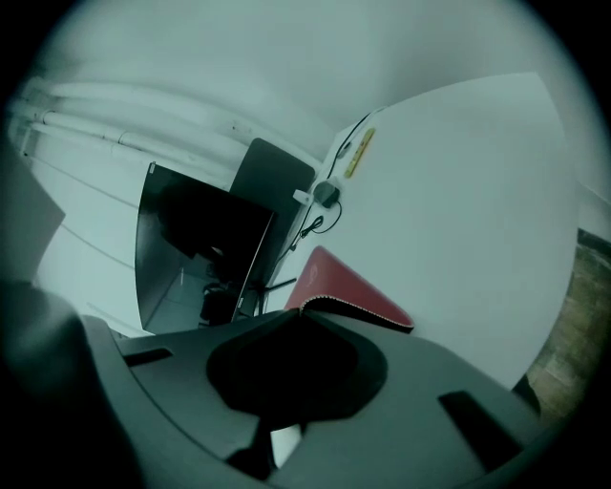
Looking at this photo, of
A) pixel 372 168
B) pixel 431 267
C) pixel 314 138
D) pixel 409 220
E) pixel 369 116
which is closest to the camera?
pixel 431 267

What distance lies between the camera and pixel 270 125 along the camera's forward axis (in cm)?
46.9

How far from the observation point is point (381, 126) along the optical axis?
0.28 meters

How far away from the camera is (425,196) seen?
6.41 inches

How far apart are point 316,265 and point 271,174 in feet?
1.07

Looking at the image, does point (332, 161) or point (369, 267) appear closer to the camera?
point (369, 267)

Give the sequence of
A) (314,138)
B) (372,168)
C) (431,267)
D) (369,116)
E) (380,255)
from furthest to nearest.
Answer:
(314,138) > (369,116) > (372,168) > (380,255) > (431,267)

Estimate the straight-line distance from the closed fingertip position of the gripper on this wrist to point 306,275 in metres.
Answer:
0.25

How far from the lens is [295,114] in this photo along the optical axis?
485 millimetres

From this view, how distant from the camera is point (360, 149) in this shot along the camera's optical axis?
324mm

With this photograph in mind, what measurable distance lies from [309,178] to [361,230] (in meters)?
0.33

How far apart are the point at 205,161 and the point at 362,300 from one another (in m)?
0.62

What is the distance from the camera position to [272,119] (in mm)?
467

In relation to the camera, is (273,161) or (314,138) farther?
(314,138)

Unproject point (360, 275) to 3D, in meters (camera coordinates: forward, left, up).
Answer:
(0.221, -0.092, -0.056)

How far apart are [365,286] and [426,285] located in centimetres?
8.8

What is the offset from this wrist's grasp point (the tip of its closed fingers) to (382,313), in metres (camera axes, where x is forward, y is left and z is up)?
(0.057, -0.110, -0.043)

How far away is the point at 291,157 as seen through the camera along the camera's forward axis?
17.65 inches

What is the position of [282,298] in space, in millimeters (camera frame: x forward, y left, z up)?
(429, 67, -180)

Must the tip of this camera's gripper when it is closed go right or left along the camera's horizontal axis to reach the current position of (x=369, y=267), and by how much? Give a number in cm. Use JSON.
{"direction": "right", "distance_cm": 11.0}

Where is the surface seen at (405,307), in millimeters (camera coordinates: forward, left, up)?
(145, -123, -80)

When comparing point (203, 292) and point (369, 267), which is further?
point (203, 292)

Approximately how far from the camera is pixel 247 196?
1.438 feet

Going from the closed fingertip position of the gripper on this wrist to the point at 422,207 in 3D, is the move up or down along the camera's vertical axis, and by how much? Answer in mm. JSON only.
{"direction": "up", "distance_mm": 98}

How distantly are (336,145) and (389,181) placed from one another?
0.35 meters

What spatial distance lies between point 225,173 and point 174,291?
1.434 ft

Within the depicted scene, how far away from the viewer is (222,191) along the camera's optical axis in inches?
12.54
